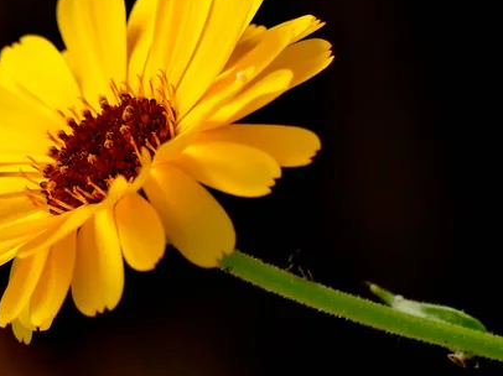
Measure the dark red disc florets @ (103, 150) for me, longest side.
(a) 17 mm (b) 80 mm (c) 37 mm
a
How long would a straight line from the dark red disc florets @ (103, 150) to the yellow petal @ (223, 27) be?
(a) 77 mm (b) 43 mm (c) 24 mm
c
